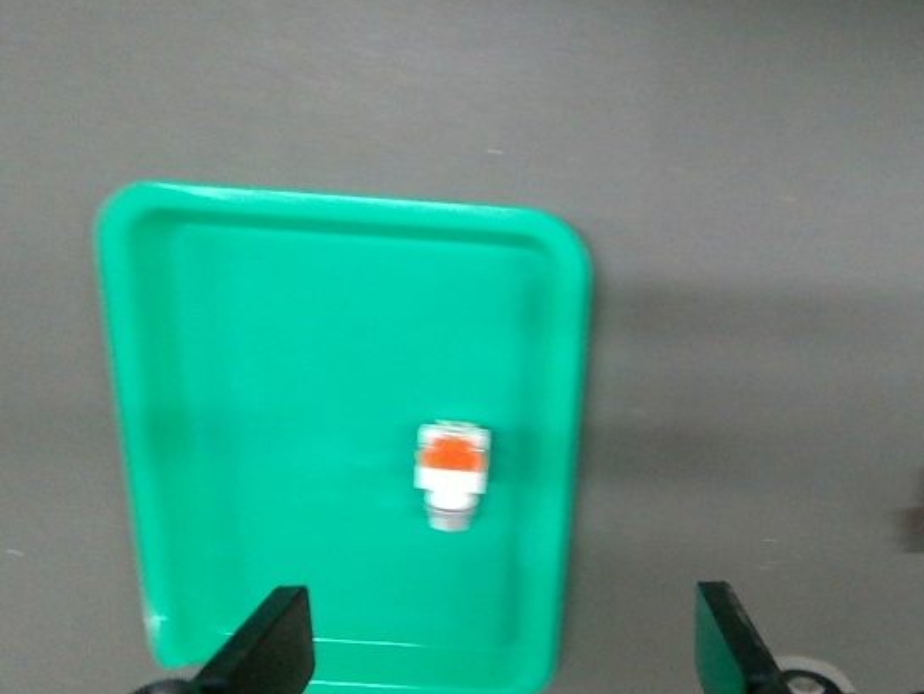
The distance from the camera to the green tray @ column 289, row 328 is 39.2 cm.
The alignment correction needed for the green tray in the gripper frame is 14.5 cm to the left and 7.2 cm up.
